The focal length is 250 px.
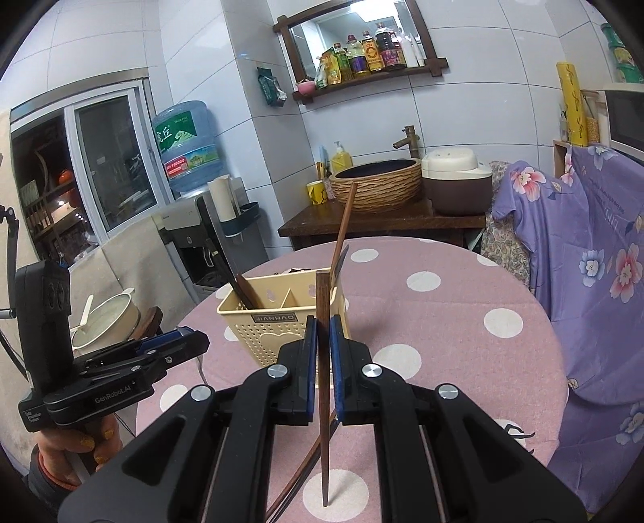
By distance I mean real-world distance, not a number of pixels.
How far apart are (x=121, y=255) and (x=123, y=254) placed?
0.010 meters

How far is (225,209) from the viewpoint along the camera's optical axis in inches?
34.44

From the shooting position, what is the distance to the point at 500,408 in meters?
0.198

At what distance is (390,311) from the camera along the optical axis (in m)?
0.419

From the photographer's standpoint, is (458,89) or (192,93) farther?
(192,93)

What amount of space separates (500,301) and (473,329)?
0.087 meters

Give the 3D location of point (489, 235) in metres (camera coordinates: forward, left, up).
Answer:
(0.655, -0.528, 0.075)

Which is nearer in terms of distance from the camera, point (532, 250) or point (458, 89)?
point (532, 250)

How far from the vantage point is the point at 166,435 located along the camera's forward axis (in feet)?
0.145

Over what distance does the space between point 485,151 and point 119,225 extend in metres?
1.714

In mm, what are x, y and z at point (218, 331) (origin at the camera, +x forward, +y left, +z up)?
(489, 226, -156)

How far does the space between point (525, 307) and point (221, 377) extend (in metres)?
0.539

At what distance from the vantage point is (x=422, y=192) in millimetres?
922

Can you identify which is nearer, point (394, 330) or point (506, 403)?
point (506, 403)

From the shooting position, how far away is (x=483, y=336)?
30.3cm

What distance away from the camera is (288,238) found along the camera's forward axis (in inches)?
43.57

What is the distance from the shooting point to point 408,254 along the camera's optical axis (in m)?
0.573

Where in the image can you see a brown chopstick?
(322, 402)
